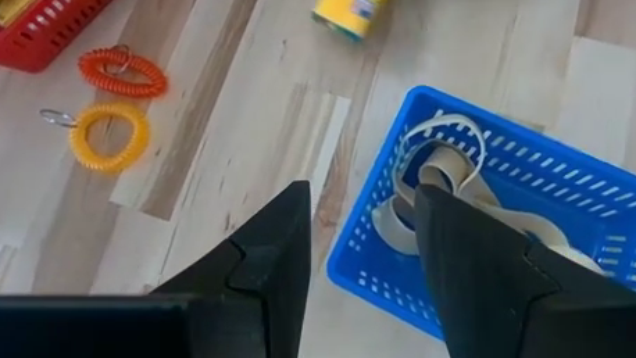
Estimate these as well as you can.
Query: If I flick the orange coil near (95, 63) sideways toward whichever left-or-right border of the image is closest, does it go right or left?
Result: Left.
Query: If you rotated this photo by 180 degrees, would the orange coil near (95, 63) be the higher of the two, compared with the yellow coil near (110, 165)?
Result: No.
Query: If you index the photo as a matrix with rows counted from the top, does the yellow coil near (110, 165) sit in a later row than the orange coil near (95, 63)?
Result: Yes.
